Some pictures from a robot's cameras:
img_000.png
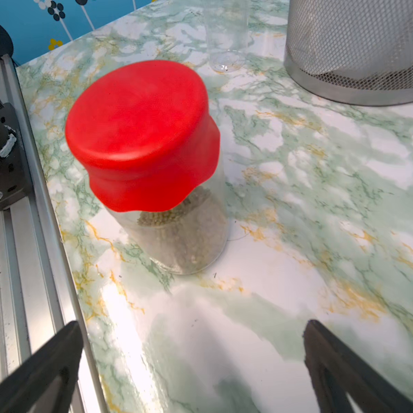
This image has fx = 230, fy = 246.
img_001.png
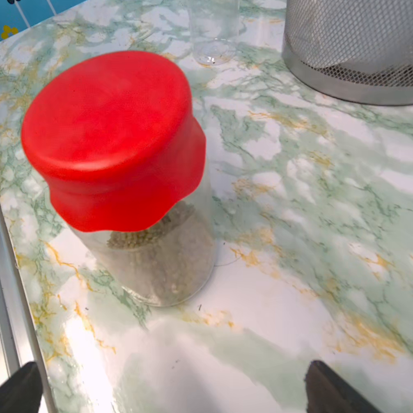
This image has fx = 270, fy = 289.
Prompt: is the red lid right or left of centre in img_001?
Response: left

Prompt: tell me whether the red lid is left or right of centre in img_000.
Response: left

